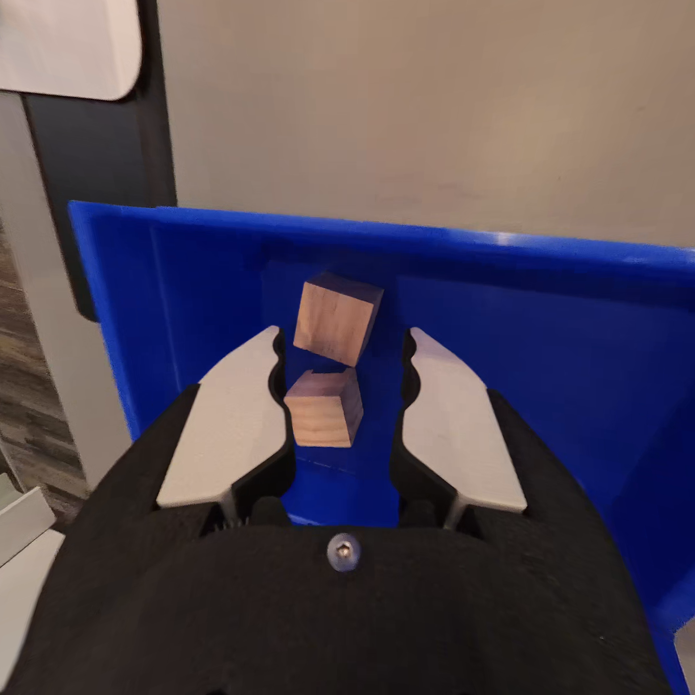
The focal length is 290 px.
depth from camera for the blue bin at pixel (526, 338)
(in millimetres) 172 millimetres
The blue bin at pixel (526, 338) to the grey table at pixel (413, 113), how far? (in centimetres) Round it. 14 centimetres
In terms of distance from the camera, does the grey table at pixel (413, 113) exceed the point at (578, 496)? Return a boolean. true
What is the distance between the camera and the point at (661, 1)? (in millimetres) 113 millimetres
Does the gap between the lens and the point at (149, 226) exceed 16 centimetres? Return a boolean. false
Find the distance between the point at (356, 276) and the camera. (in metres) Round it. 0.19 metres
